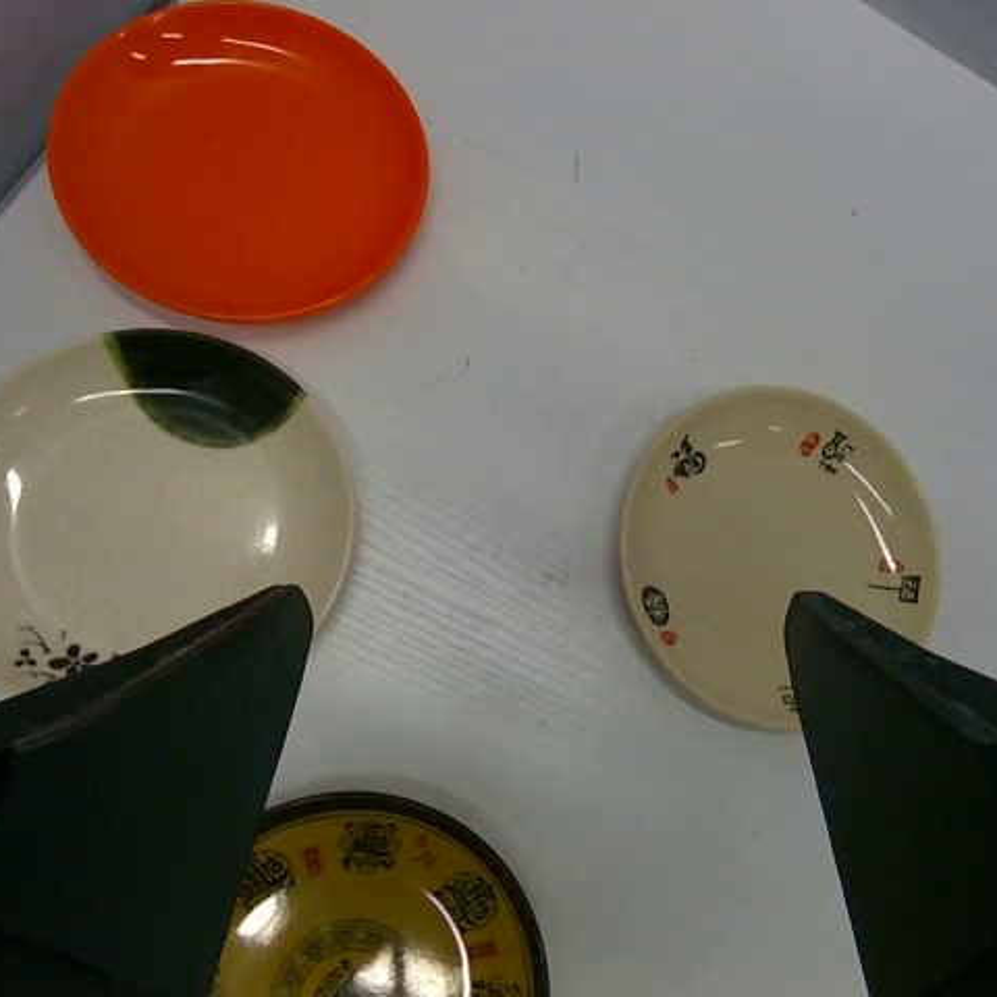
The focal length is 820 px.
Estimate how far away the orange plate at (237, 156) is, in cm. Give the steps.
Physical span ≈ 15.2 cm
Edges: (48, 162), (428, 162)
Span in the image = 428 - 48 = 380 px
Depth = focal length · physical span / span in the image = 820 · 15.2 / 380 = 32.8 cm
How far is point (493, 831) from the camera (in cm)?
31.8
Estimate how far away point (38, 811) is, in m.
0.076
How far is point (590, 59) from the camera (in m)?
0.404
